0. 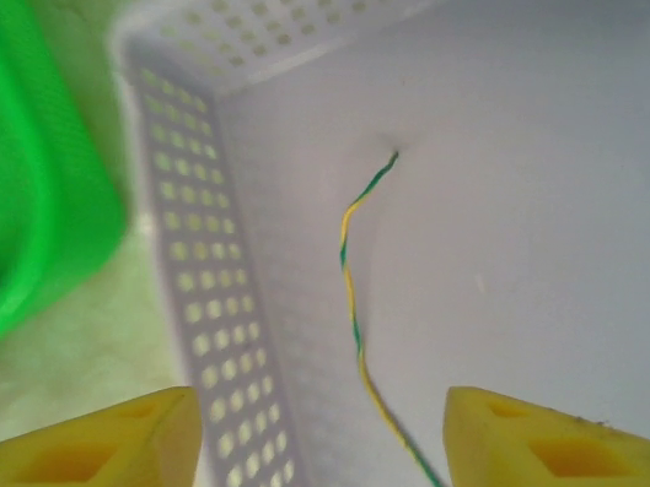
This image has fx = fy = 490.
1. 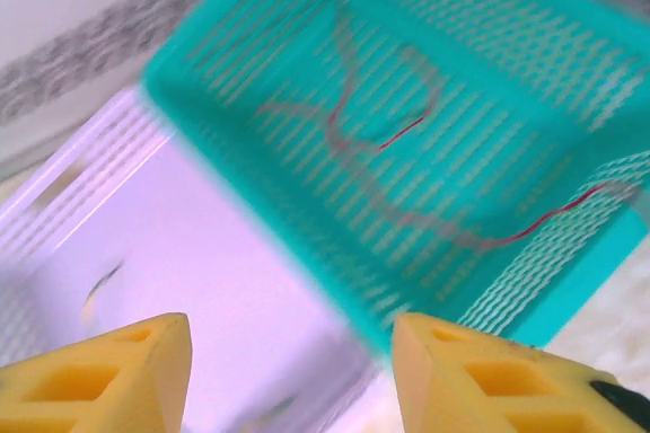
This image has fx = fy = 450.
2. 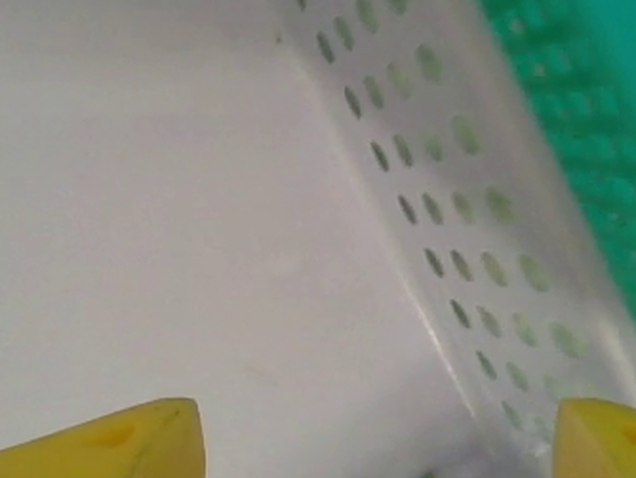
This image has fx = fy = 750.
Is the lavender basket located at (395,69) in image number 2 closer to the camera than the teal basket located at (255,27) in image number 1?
Yes

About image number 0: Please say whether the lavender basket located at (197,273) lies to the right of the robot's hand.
No

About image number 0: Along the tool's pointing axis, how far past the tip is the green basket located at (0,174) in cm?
26cm

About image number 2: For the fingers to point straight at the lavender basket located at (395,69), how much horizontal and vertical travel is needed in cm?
0cm to the right; 2cm up

